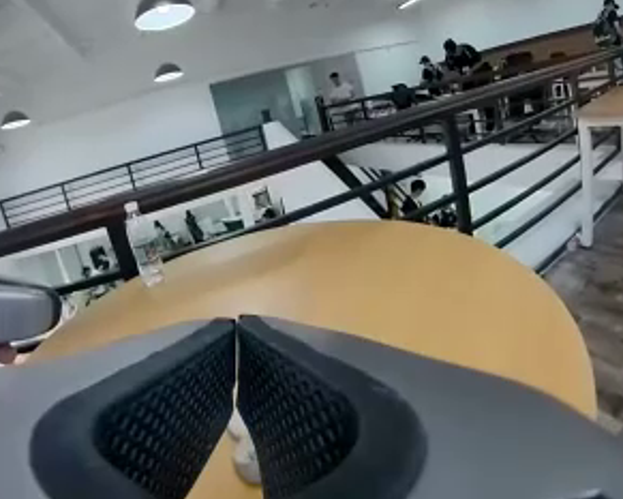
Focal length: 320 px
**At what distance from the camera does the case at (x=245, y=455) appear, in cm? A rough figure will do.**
37

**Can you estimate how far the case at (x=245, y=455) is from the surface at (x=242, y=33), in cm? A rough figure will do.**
679

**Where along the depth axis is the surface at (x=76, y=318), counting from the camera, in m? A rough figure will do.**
0.71

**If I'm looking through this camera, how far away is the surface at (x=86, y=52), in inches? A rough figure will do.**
170

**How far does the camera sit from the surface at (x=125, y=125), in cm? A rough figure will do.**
525

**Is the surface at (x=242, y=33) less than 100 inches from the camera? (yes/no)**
No

